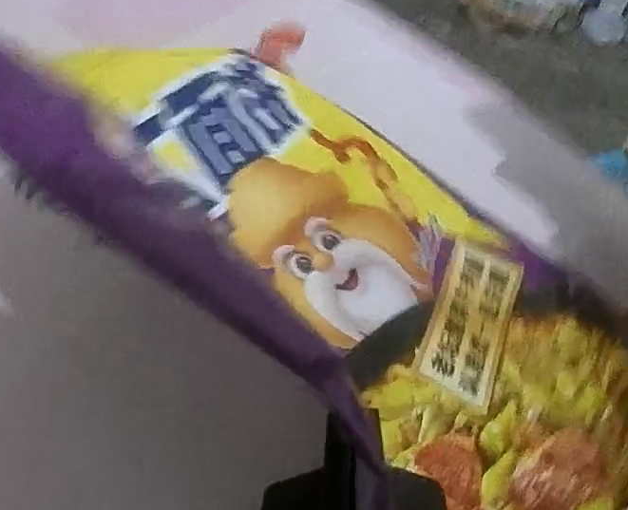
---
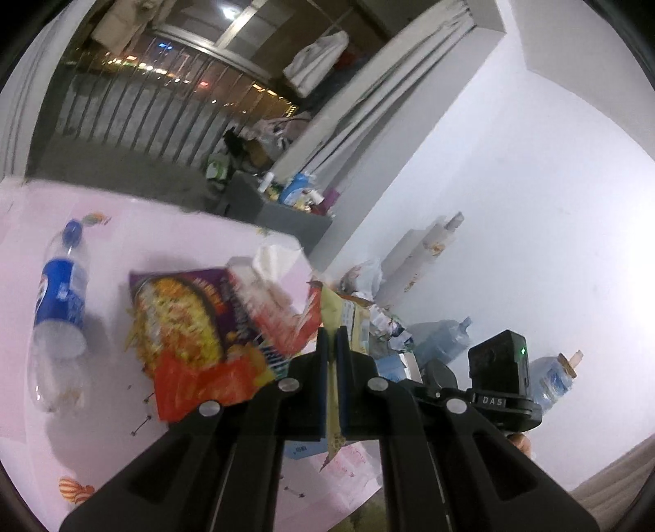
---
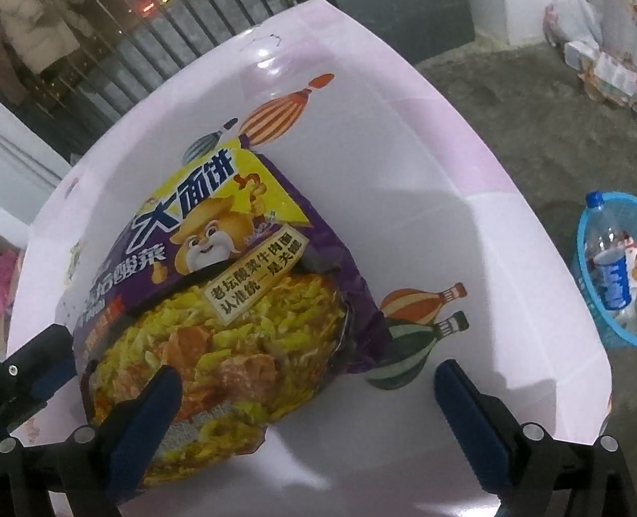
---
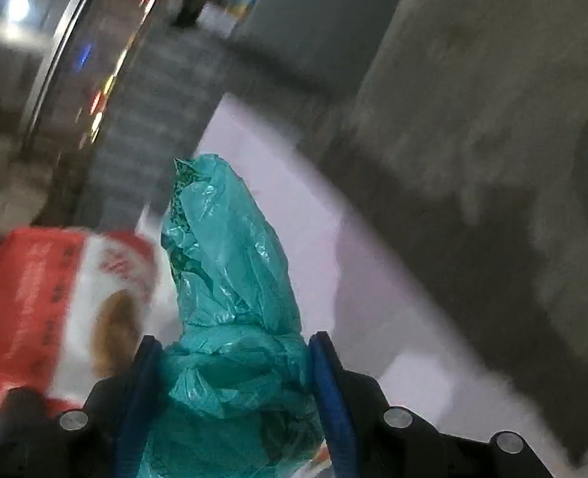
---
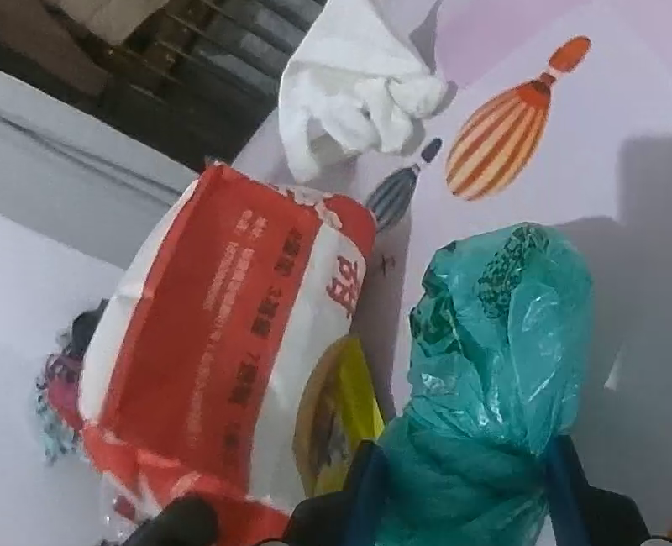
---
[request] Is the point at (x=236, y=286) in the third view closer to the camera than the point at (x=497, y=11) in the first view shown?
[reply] yes
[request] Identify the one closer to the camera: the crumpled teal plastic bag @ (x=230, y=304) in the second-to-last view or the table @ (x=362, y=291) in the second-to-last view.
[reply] the crumpled teal plastic bag
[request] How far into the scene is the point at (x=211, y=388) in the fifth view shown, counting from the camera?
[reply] 165 mm
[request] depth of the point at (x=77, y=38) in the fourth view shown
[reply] 1828 mm
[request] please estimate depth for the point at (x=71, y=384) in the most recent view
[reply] 1318 mm
